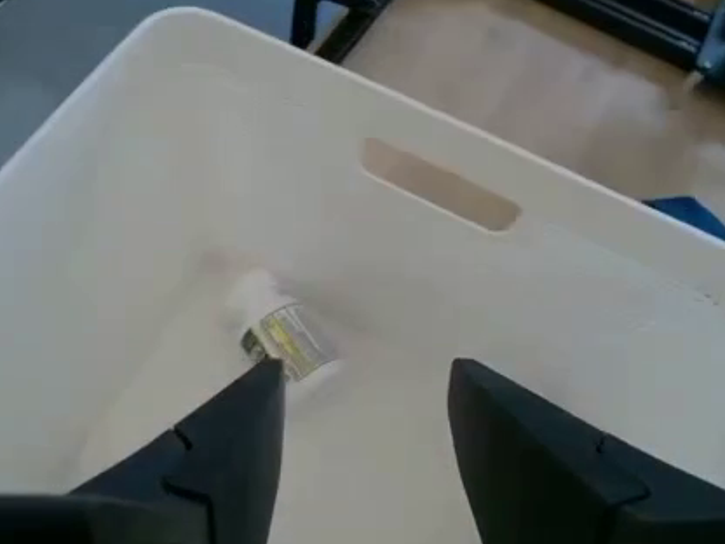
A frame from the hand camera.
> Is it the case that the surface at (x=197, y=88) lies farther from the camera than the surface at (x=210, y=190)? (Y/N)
N.
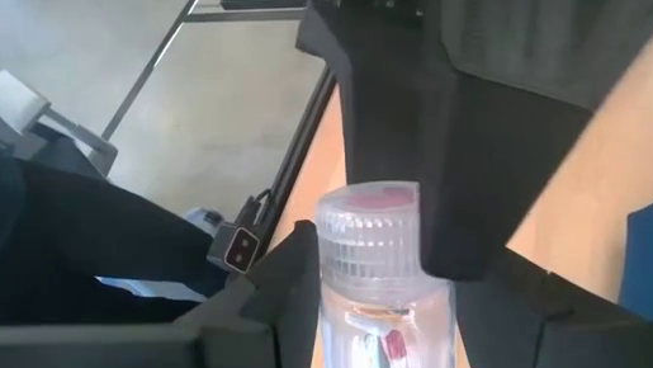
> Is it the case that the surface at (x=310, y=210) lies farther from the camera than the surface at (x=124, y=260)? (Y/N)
N.
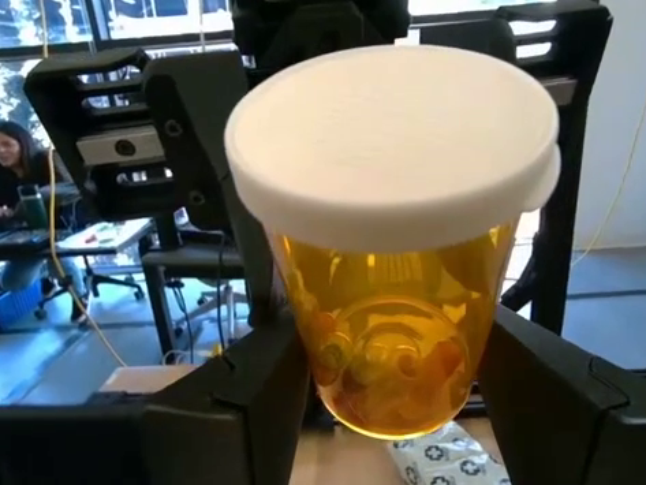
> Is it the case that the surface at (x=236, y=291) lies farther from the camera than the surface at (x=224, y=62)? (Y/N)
Y.
